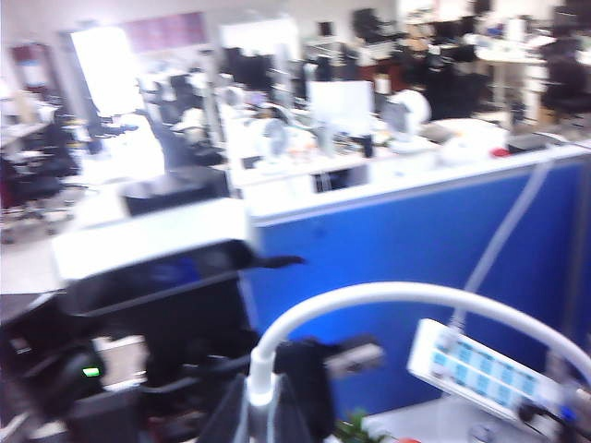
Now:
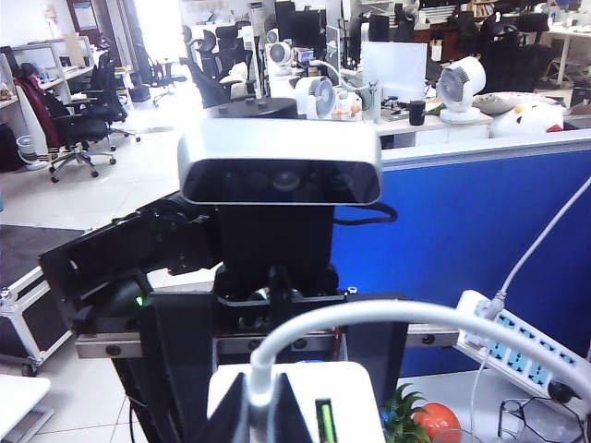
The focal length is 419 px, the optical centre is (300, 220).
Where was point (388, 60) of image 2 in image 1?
[336, 98]
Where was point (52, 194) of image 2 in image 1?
[6, 257]
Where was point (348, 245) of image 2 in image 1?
[301, 288]
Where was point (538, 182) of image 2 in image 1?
[473, 210]
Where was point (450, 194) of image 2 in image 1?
[392, 228]
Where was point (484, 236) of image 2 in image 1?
[430, 265]
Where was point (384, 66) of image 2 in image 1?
[332, 105]
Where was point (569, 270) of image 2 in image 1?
[515, 290]
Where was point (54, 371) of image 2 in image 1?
out of view
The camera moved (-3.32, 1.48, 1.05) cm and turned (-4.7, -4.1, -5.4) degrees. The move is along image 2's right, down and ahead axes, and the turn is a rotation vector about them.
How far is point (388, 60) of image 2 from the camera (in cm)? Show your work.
Same point in image 1: (336, 98)
Lens distortion: small
Without the rotation = (336, 98) rotated by (4.7, 4.1, 5.4) degrees = (381, 64)
Parallax in x = 381 − 388 = -7 px, too small to triangulate
Estimated depth ≈ 240.7 cm
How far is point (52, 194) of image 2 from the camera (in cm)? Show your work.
Same point in image 1: (6, 257)
Lens distortion: small
Without the rotation = (6, 257) rotated by (4.7, 4.1, 5.4) degrees = (48, 197)
Parallax in x = 48 − 52 = -4 px, too small to triangulate
Estimated depth ≈ 340.0 cm
